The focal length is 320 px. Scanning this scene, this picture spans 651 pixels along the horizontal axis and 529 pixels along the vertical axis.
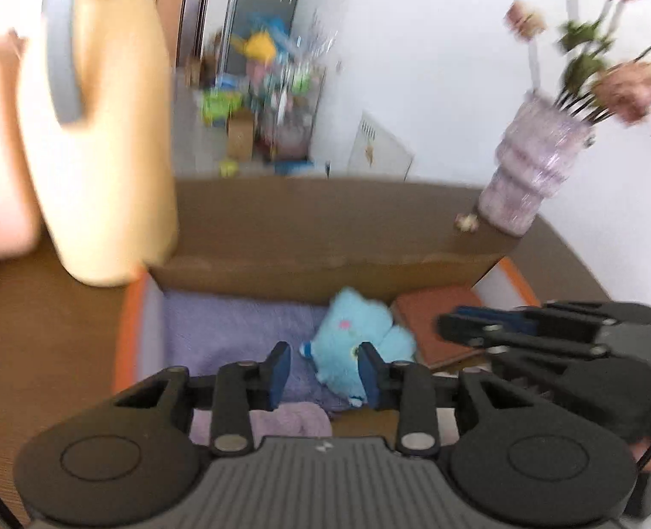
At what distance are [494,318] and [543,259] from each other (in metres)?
0.40

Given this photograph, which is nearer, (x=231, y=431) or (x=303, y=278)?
(x=231, y=431)

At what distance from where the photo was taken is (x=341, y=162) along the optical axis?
5.155ft

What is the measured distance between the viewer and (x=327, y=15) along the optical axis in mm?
1543

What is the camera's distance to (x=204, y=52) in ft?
10.16

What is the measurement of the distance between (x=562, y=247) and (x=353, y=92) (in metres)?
1.23

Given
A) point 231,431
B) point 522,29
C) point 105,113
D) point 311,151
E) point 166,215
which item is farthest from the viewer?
point 311,151

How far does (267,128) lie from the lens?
6.270 ft

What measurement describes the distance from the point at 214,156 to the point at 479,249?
195.7cm

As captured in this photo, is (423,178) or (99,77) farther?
(423,178)

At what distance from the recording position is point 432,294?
29.2 cm

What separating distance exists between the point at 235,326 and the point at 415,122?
1073 millimetres

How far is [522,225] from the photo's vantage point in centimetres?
48.3

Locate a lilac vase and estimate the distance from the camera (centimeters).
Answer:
(528, 173), 41.6 centimeters

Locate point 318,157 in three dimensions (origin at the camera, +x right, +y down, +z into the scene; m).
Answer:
(-0.040, -0.642, 1.842)

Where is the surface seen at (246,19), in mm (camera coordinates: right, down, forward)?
(-640, -2000, 1975)

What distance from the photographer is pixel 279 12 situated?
2.03 metres

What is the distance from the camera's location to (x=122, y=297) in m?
0.25
